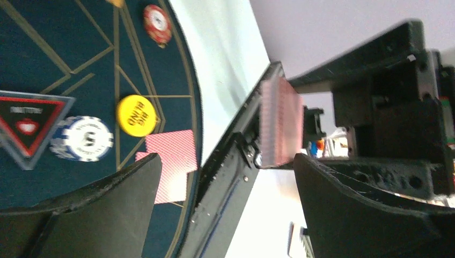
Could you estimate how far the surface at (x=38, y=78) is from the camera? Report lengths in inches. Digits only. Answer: 7.9
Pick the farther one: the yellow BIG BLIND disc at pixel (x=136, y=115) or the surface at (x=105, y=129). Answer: yellow BIG BLIND disc at pixel (x=136, y=115)
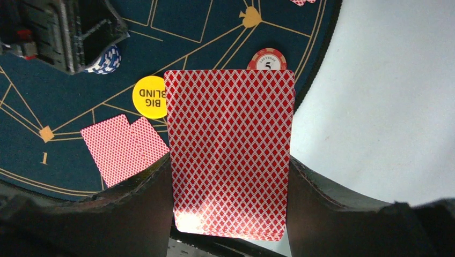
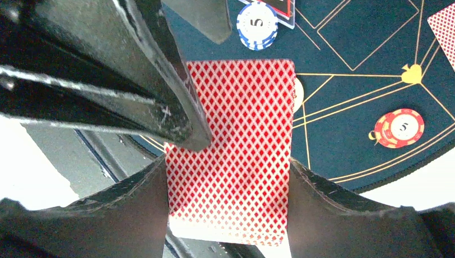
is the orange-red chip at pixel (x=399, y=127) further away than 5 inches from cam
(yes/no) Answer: Yes
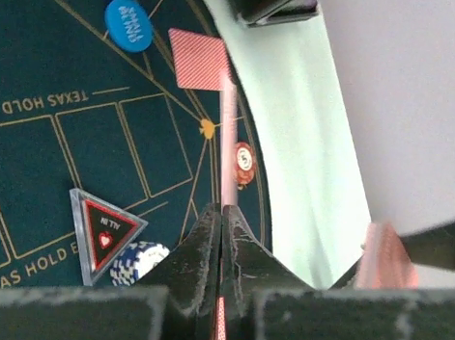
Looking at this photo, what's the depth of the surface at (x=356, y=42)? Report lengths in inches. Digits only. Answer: 32.1
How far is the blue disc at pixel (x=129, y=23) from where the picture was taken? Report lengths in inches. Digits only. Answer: 14.8
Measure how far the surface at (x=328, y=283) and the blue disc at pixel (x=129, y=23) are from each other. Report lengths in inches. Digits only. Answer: 18.0
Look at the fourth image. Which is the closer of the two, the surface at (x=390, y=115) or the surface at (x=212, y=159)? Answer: surface at (x=212, y=159)
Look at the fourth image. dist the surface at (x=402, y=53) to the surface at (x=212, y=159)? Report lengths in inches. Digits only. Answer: 20.2
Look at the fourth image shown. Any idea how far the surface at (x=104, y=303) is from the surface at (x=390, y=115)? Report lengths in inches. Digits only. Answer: 33.3
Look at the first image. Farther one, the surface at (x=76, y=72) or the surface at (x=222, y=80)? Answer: surface at (x=222, y=80)
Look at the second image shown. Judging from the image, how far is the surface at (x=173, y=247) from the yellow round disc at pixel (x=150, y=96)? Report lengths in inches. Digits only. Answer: 8.2
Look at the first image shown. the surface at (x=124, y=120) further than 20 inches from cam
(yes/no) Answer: No
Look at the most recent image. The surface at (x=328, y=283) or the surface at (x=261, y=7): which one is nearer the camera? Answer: surface at (x=261, y=7)
